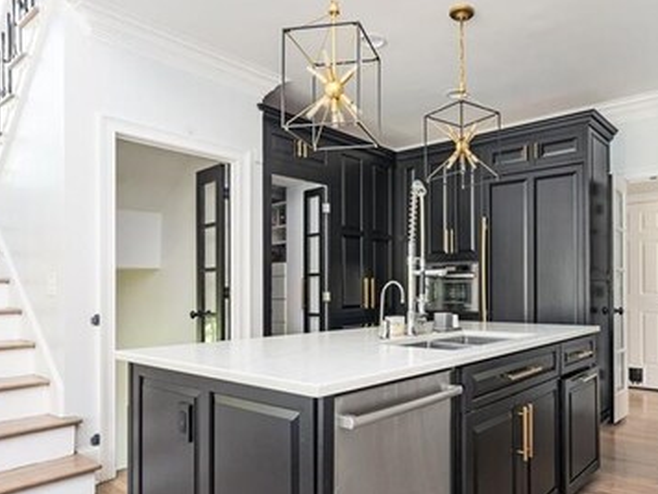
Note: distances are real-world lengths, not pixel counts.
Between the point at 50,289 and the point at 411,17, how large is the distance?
267cm

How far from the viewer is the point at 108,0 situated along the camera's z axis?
326 centimetres

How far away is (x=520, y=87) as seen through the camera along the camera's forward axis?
400 centimetres

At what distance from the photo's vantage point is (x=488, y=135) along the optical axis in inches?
181

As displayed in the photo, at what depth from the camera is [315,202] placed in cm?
493

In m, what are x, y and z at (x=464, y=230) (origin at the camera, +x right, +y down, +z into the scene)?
(1.30, -0.15, 4.74)

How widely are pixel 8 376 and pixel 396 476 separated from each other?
2.83m

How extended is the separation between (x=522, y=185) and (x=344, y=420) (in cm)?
352

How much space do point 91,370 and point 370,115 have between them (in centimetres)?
321

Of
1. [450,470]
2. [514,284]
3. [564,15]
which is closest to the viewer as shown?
[450,470]

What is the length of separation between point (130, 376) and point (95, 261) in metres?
1.45

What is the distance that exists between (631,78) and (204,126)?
3217 mm

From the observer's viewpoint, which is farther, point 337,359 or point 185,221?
point 185,221

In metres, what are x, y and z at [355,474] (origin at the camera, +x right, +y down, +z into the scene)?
(0.08, 0.64, 1.43)

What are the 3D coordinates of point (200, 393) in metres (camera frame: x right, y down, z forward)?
(-0.40, 0.48, 1.75)

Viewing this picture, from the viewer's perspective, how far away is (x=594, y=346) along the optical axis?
2819 millimetres

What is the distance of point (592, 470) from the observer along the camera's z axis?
269 centimetres

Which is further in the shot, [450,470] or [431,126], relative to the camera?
[431,126]

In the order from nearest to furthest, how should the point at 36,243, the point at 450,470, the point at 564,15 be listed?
the point at 450,470, the point at 564,15, the point at 36,243

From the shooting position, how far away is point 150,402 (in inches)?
78.1

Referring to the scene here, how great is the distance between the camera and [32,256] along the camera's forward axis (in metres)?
3.65

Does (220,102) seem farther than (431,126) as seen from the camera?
No

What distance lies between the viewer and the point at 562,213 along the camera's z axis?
4006mm
